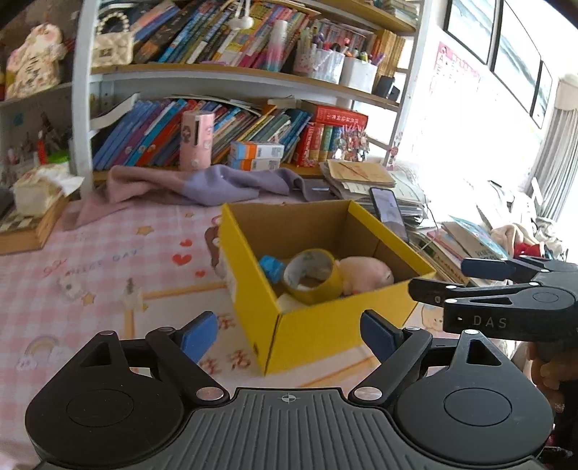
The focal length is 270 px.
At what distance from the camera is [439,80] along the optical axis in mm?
1063

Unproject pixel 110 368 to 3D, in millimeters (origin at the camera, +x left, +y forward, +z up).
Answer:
(54, 61, -35)

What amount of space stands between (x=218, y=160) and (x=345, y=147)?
39.9cm

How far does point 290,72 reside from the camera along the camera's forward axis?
670mm

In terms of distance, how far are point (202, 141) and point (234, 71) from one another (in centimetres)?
19.7

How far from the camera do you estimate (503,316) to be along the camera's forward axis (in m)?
0.108

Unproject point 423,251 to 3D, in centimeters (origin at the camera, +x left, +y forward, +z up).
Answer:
(-32.0, 59.7, -0.4)

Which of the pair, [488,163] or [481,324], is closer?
[481,324]

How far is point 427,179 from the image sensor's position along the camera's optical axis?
1162 mm

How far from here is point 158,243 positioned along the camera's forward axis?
0.459m

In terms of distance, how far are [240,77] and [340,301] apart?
2.128ft

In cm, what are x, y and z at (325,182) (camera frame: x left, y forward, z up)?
(-10.7, 81.3, 20.8)

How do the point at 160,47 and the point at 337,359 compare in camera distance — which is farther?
the point at 160,47

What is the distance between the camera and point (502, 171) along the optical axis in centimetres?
179.3

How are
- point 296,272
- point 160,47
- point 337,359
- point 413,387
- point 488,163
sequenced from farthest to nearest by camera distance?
point 488,163
point 160,47
point 296,272
point 337,359
point 413,387

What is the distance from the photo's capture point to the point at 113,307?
320 mm

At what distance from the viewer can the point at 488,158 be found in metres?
1.589

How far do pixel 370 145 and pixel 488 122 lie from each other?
1.312 m

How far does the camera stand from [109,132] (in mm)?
559

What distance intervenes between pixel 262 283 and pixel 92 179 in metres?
0.587

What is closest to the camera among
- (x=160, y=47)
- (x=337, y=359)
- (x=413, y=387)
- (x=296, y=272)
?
(x=413, y=387)

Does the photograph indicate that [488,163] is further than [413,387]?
Yes

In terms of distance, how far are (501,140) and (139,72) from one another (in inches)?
94.23
